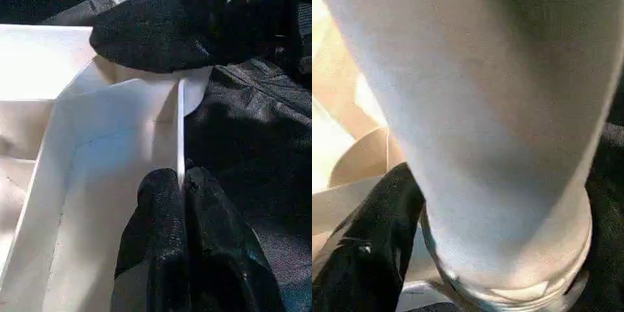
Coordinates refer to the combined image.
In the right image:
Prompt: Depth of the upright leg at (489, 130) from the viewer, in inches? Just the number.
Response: 1.9

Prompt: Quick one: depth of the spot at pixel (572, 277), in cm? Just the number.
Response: 7.4

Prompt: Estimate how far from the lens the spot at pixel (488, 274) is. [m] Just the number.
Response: 0.076

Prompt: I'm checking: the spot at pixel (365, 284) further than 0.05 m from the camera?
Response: yes

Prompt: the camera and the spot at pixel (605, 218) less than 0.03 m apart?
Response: no

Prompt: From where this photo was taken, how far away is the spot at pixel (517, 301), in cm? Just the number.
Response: 7.7

